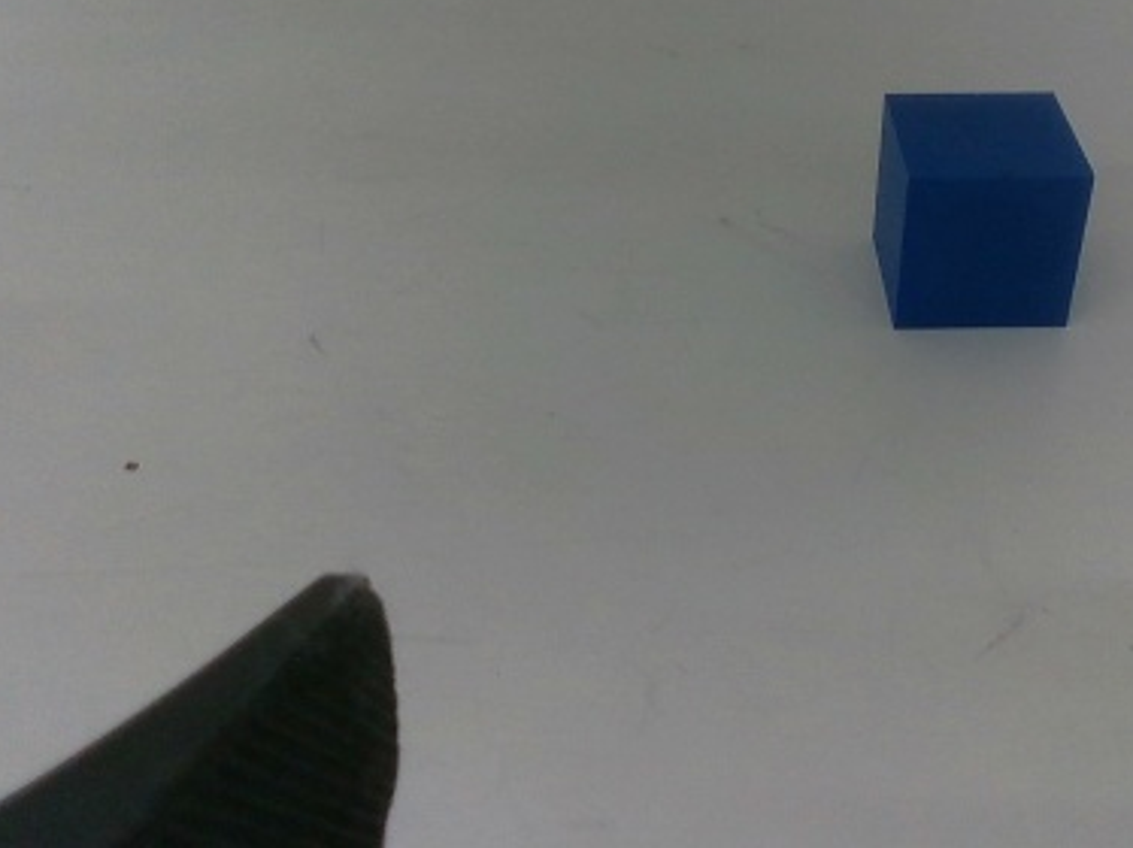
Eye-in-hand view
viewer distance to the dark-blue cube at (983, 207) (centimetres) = 37
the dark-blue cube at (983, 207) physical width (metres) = 0.06
